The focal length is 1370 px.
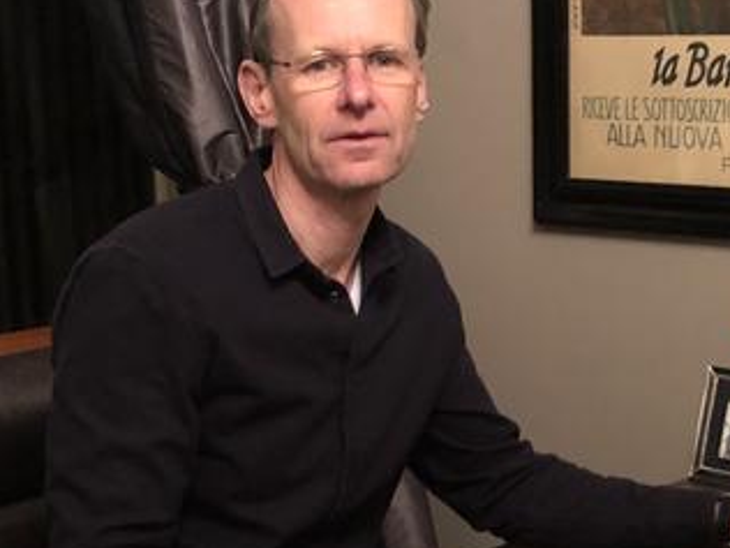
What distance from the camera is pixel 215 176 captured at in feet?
7.02

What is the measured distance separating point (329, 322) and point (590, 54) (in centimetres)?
79

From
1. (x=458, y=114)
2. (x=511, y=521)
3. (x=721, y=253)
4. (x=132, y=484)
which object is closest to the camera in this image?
(x=132, y=484)

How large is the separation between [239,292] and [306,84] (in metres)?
0.22

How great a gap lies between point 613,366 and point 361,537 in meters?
0.68

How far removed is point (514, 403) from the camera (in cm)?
227

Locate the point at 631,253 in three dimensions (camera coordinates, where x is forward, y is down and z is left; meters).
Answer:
(2.04, -0.03, -0.40)

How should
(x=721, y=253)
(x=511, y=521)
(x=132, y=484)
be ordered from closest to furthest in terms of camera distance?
(x=132, y=484) < (x=511, y=521) < (x=721, y=253)

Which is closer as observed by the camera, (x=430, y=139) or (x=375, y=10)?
(x=375, y=10)

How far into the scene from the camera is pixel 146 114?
216 cm

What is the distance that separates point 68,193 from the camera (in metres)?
2.51

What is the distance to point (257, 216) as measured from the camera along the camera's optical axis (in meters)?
1.44

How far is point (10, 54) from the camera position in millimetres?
2395

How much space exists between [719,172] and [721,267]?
5.3 inches

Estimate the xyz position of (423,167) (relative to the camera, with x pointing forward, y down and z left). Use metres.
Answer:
(2.34, -0.18, -0.10)

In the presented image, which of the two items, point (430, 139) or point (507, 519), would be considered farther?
point (430, 139)

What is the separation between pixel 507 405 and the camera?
2279mm

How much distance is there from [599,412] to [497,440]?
0.57 meters

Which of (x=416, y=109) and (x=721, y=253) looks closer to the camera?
(x=416, y=109)

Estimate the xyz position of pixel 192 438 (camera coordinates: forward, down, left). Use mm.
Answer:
(1359, 160, 167)

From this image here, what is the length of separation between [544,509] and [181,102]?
0.92 meters

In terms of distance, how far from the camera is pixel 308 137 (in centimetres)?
142

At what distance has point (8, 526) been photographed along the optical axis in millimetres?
1595
